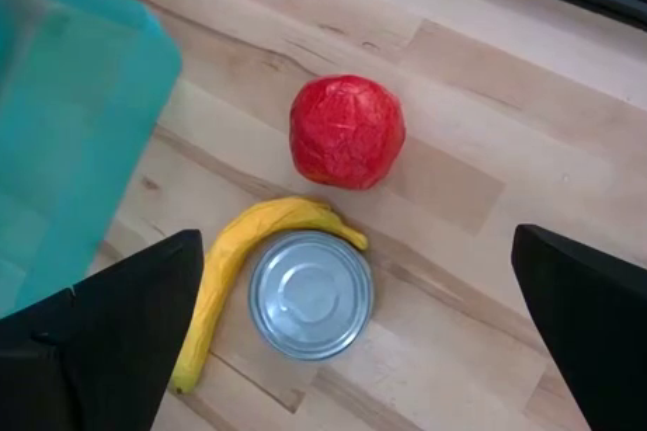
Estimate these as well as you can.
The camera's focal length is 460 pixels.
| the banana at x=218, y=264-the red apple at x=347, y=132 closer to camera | the red apple |
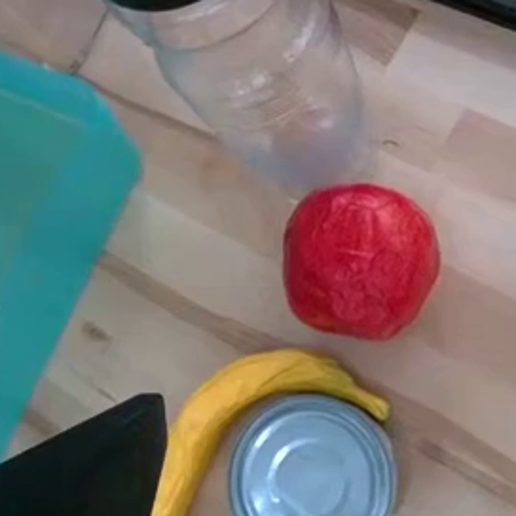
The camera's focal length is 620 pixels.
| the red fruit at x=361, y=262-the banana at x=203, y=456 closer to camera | the red fruit |
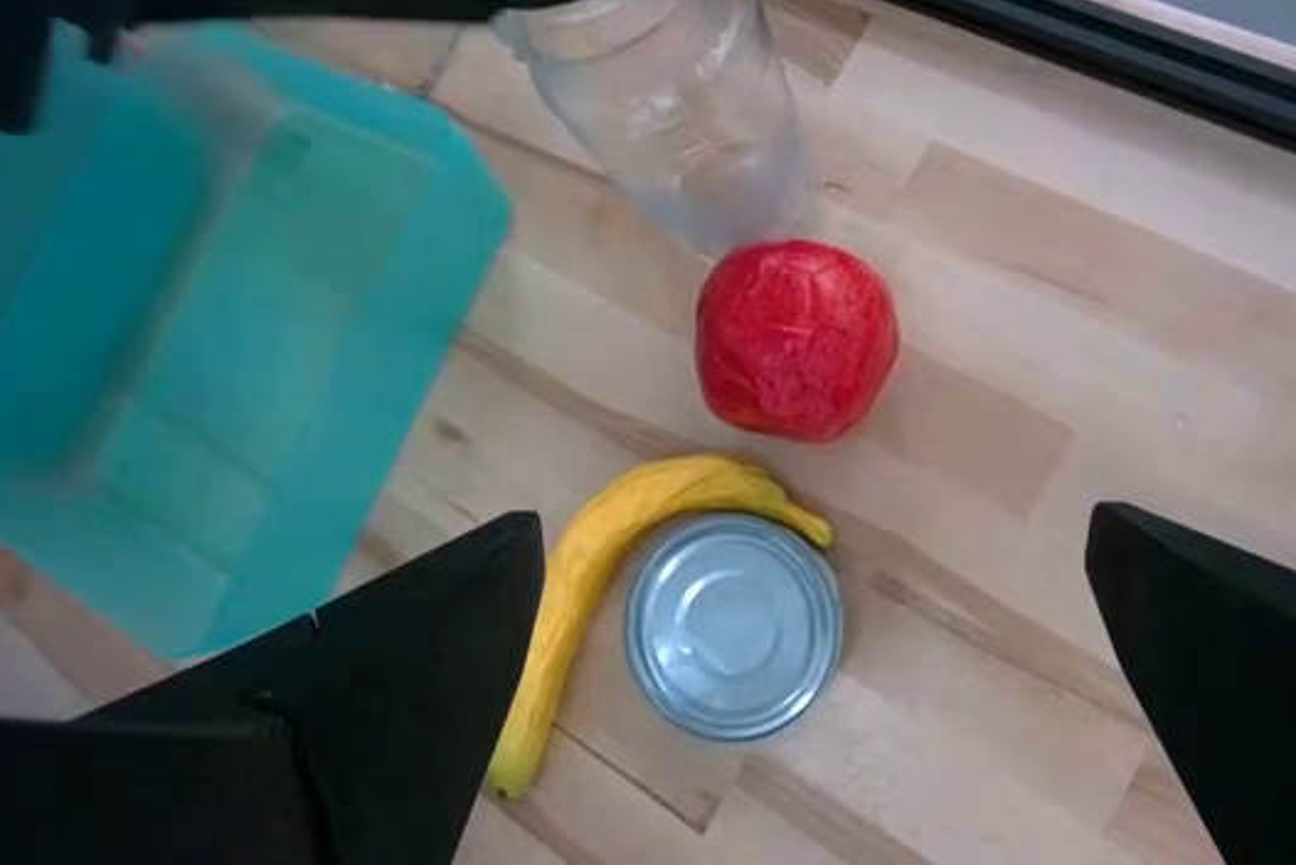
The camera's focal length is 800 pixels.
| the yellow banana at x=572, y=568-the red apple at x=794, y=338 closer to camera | the red apple |
